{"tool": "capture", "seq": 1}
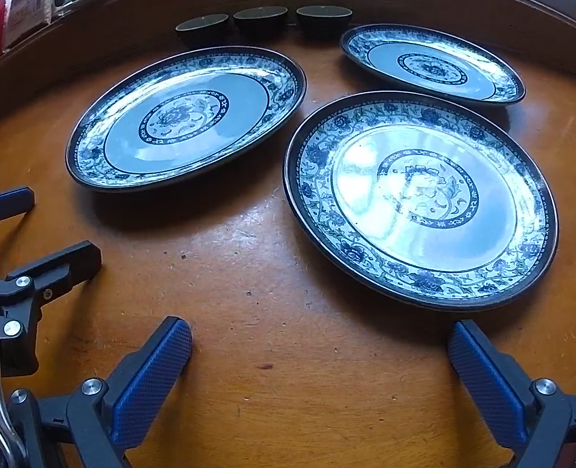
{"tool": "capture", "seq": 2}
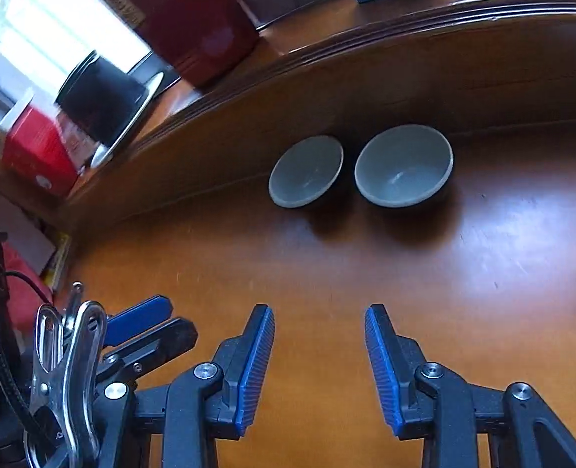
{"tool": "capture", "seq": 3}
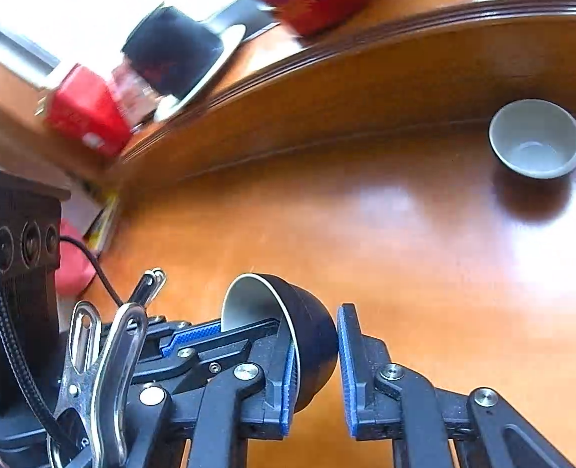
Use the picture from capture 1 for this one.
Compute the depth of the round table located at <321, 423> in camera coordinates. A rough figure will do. Around 4 inches.
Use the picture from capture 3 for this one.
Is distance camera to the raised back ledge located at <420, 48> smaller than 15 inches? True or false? True.
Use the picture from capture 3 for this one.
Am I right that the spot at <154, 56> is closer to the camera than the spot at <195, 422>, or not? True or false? False.
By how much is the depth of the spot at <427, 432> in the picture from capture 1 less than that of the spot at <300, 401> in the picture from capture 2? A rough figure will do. 3 inches.
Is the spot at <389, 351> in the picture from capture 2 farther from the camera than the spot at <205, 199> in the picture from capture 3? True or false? False.
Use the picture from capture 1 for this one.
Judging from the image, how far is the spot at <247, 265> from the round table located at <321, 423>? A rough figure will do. Around 3 inches.
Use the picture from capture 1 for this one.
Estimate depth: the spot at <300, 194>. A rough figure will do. Around 5 inches.
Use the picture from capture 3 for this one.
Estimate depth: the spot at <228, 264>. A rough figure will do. Around 12 inches.
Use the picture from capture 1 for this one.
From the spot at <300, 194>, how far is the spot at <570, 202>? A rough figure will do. Around 7 inches.
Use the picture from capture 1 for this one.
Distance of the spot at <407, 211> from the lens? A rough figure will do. Around 5 inches.
